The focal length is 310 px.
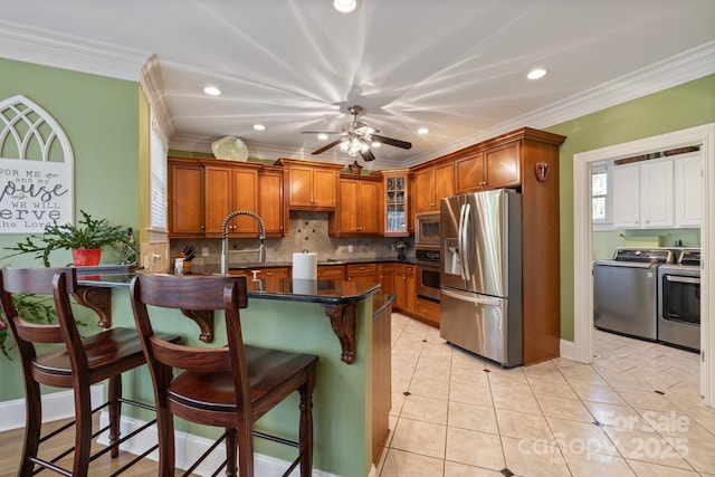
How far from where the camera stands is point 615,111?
2.86m

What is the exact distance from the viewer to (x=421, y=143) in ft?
15.3

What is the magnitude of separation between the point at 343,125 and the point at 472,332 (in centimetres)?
281

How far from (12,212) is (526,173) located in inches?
163

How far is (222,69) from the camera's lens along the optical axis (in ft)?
8.39

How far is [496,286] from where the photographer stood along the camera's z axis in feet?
9.87

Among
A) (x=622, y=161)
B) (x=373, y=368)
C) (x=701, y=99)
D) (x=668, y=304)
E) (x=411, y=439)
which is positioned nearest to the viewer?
(x=373, y=368)

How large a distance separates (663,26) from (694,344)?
332cm

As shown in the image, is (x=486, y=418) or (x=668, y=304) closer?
(x=486, y=418)

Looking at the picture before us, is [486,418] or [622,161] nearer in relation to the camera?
[486,418]

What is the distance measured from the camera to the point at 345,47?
7.38ft

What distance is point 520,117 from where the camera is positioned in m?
3.58

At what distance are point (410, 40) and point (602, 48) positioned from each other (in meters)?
1.45

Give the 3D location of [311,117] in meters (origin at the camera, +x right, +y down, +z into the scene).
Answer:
(-0.54, -1.41, 3.59)

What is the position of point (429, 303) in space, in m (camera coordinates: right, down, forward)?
(1.01, 0.91, 4.31)

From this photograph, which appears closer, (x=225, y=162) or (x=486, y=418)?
(x=486, y=418)

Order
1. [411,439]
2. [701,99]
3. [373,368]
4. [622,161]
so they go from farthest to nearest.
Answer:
1. [622,161]
2. [701,99]
3. [411,439]
4. [373,368]

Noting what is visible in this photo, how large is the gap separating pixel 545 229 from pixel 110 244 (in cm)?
384

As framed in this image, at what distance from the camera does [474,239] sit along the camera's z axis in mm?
3195

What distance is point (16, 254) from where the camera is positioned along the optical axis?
2088 millimetres

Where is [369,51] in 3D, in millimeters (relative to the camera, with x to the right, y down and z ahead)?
(88, -1394, 2299)

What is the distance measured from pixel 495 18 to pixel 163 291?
7.79ft

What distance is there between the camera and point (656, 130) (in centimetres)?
259
